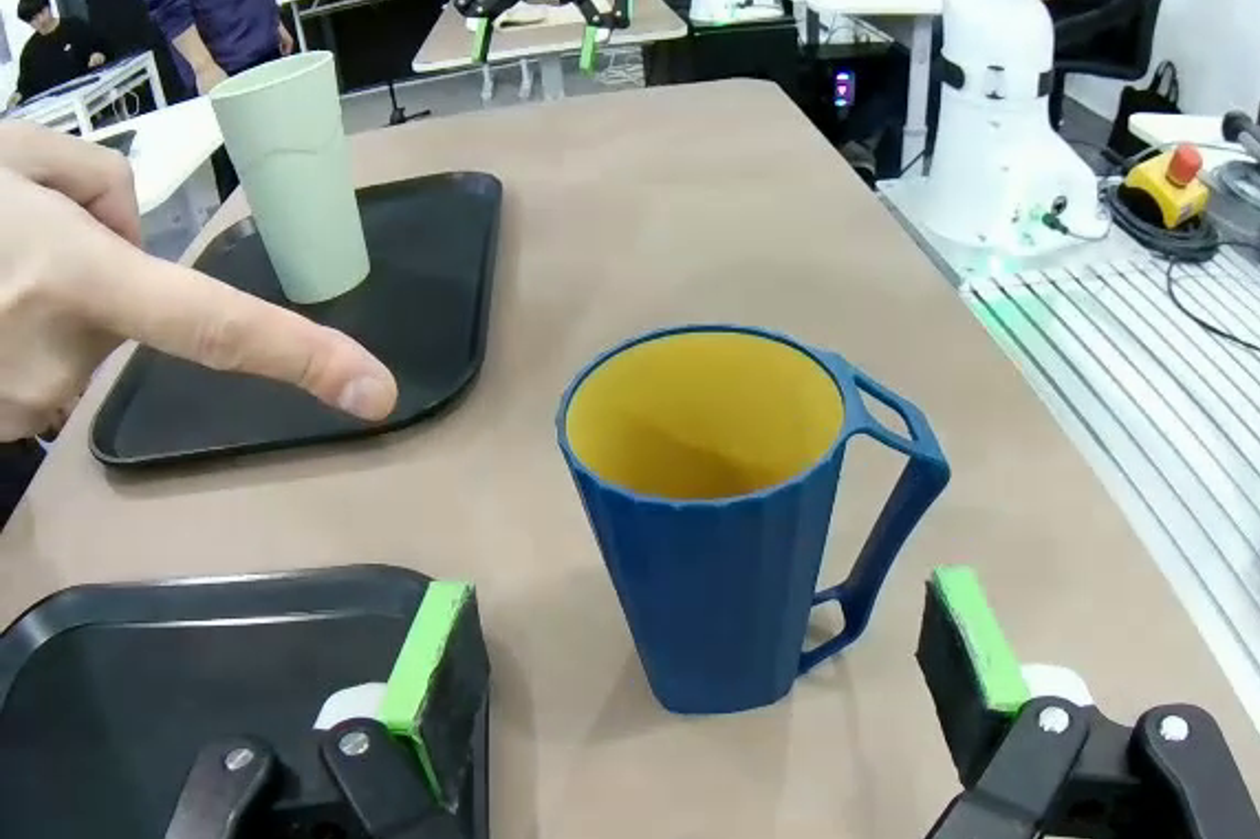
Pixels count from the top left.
Find the true width of the blue cup.
about 3.8 inches
Which is farther away in this picture, the blue cup or the tray at (419, 311)?
the tray
